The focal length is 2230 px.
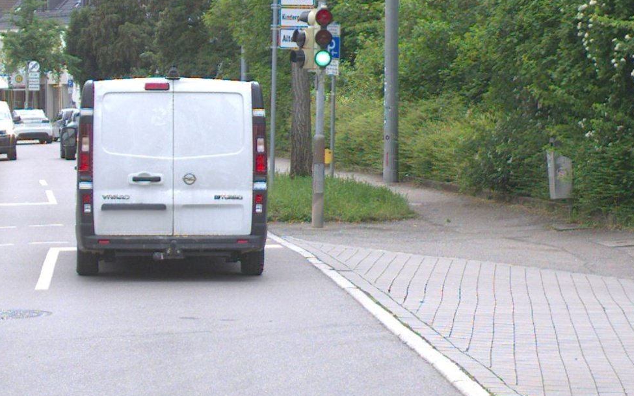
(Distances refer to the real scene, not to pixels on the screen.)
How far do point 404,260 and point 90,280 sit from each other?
4320mm

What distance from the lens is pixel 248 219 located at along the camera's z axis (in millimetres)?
20745

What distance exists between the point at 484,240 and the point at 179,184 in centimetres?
867

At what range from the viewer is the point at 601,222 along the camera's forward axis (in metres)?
30.6

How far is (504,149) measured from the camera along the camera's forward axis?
123ft

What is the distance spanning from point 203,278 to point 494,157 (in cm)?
1500

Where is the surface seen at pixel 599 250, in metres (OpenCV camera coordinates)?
(3.42, 0.62, 26.97)

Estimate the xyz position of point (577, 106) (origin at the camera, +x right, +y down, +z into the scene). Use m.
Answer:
(3.97, -1.39, 34.01)

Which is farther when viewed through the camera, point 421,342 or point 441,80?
point 441,80

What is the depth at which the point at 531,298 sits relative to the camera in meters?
20.4

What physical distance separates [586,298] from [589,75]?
392 inches

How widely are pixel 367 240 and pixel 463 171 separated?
13585 millimetres

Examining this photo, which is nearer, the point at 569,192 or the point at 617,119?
the point at 617,119

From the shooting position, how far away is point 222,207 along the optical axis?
2068 centimetres

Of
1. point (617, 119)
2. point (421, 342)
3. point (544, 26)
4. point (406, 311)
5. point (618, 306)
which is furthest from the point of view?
point (544, 26)

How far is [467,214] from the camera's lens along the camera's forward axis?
3368cm

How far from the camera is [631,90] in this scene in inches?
1179

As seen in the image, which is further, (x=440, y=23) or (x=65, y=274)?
(x=440, y=23)

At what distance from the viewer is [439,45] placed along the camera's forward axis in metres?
47.2

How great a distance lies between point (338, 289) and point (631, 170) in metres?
9.97

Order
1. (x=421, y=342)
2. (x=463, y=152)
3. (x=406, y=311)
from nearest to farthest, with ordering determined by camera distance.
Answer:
(x=421, y=342), (x=406, y=311), (x=463, y=152)

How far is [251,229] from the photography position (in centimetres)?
2075

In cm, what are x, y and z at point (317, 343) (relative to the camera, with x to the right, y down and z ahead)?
(0, 102, 1580)
